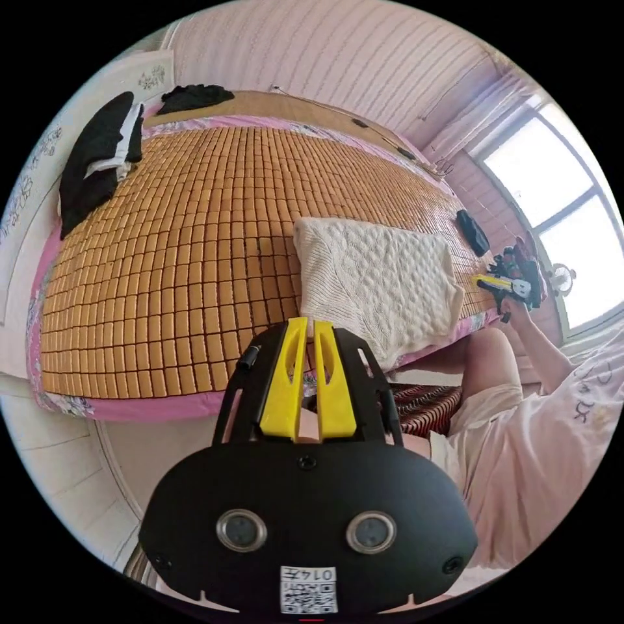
camera to the surface at (288, 275) distance pls
I need it in inches. Reply in plain English.
Along the camera's viewing axis, the surface at (288, 275) is 13.3in out.

For this image, is the camera closer to the surface at (212, 282) or not, when compared with the surface at (429, 314)? Yes or no?
yes

What's the z-distance of the surface at (348, 160) from the camera (inches)? Reply in plain English.
Looking through the camera, the surface at (348, 160) is about 22.9in away.

Order the surface at (426, 223) and the surface at (404, 293) by distance to the camera: which is closest? Reply in plain English.
Depth-wise, of the surface at (426, 223) and the surface at (404, 293), the nearer is the surface at (404, 293).

Give the depth of the surface at (368, 336) relative to the camera. I need it in inches. Reply in plain English.
The surface at (368, 336) is at a depth of 13.5in.

how far between the surface at (212, 282) and the surface at (429, 314)
I need it in inches. Reply in plain English.
The Euclidean distance from the surface at (212, 282) to the surface at (429, 314) measures 20.3in.

